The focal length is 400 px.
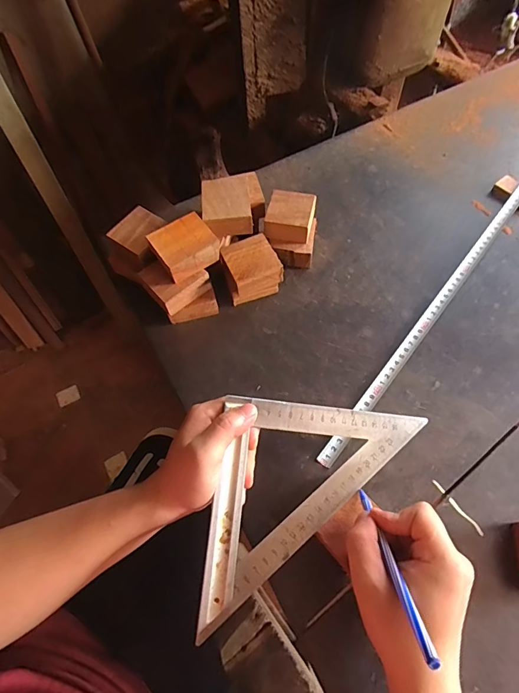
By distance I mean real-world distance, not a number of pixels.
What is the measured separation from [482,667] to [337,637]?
0.115m

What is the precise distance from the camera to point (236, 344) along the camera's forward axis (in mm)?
451

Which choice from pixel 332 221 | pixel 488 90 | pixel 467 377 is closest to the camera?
pixel 467 377

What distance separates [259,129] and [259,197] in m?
0.415

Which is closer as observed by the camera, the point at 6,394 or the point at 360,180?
the point at 360,180

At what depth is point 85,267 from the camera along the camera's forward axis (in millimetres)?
1256

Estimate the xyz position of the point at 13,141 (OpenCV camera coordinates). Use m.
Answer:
(-0.543, -0.451, 0.873)

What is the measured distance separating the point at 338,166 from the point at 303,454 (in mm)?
429

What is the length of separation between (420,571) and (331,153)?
556mm

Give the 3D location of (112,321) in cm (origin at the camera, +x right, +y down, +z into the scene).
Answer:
(-53.6, -9.2, 144.6)

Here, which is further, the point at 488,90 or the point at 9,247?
the point at 9,247

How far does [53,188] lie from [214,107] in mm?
493

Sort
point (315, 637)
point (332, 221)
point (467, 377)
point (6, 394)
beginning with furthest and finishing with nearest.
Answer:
point (6, 394) > point (332, 221) > point (467, 377) > point (315, 637)

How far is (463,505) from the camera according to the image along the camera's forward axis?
1.213 feet

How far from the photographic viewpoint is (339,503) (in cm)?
34.7

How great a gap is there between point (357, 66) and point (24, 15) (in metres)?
0.806

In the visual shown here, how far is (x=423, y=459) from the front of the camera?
0.390m

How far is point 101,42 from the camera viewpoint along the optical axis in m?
1.067

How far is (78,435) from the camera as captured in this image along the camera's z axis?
52.37 inches

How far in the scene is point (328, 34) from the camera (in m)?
0.716

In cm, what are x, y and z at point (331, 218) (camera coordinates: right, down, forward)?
(9.9, -17.4, 53.9)

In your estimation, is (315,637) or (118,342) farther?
(118,342)

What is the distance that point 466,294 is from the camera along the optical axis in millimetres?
475
